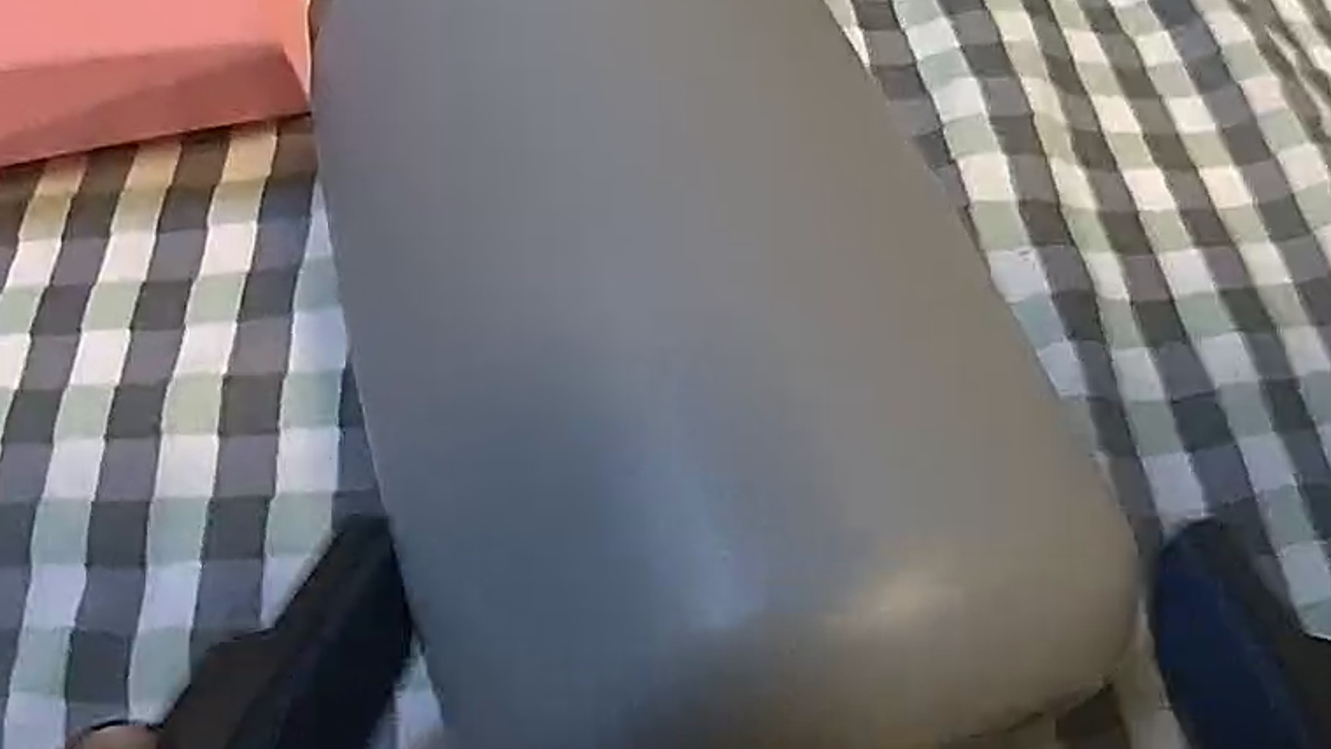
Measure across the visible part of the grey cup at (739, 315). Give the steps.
Actual size ≈ 6.2 cm
Opposite edges: (373, 458), (963, 229)
Apparent size = √((963 − 373)² + (458 − 229)²) = 633 px
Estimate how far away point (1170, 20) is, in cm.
23.5
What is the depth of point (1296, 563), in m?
0.152
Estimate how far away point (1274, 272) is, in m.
0.192
